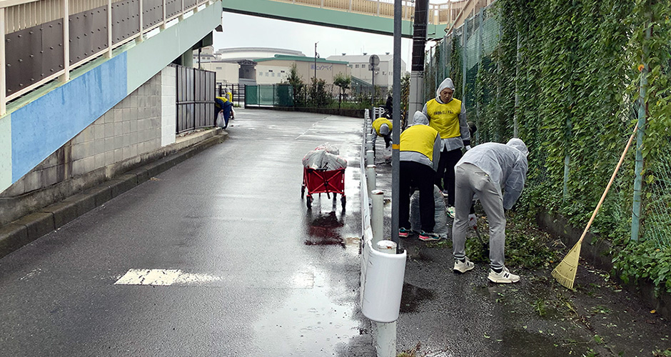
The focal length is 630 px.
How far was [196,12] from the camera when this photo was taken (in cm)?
1683

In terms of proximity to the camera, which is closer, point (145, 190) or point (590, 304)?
point (590, 304)

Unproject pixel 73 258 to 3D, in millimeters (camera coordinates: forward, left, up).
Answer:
(6617, 2768, -850)

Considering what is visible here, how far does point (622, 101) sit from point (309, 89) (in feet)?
116

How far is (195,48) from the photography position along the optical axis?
21.2 meters

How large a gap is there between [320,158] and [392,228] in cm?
368

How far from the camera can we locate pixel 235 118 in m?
29.8

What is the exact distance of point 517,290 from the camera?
18.9 feet

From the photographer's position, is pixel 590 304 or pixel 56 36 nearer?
pixel 590 304

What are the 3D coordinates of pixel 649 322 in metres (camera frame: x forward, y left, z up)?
(4.90, -2.46, -1.13)

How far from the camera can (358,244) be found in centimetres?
750

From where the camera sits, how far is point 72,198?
8.66 metres

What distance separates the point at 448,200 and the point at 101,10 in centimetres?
634

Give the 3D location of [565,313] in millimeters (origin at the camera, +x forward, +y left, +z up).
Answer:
(5180, -1906, -1120)

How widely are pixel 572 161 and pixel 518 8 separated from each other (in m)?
2.82

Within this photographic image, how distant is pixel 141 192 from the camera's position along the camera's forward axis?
1038 cm

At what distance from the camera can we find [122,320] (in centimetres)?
492

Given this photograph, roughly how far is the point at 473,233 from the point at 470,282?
199 cm

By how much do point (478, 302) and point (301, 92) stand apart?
35.9m

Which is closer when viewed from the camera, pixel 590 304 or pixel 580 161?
pixel 590 304

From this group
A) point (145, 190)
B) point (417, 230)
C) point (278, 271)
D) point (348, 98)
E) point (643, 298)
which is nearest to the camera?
point (643, 298)

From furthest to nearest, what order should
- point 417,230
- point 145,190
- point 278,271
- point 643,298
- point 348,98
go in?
point 348,98 > point 145,190 > point 417,230 > point 278,271 > point 643,298

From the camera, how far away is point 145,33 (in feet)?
41.0
